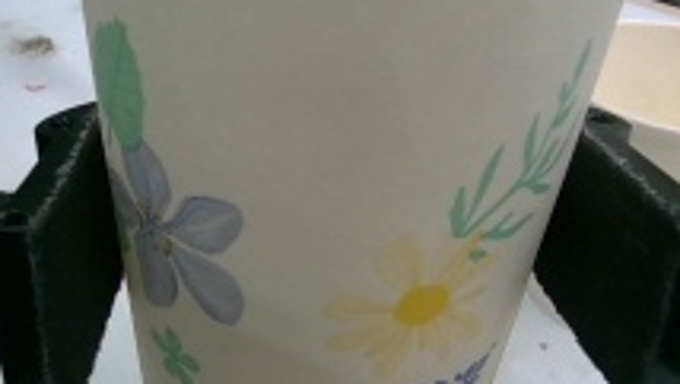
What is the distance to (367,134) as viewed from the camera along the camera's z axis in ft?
0.21

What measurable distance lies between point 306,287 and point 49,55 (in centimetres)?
34.9

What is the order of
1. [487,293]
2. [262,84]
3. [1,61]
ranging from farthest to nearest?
1. [1,61]
2. [487,293]
3. [262,84]

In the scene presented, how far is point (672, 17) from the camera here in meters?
0.46

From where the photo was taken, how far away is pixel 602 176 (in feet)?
0.29

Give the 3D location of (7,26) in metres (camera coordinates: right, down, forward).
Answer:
(-0.204, -0.102, 0.404)

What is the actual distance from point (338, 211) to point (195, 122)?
0.02m

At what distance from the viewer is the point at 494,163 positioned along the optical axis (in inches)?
2.82

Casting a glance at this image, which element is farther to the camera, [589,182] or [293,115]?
[589,182]

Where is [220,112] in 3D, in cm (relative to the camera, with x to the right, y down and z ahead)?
(-1.1, -0.8, 6.5)

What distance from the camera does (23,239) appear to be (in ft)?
0.22

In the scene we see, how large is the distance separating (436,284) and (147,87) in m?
0.04

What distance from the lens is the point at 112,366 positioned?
20.1 cm

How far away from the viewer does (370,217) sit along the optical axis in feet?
0.23

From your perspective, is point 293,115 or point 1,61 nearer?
point 293,115

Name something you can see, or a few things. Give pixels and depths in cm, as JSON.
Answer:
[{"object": "cup", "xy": [344, 141], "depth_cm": 6.6}]

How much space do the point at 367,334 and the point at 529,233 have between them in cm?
2.3

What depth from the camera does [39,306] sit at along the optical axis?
7.0 cm
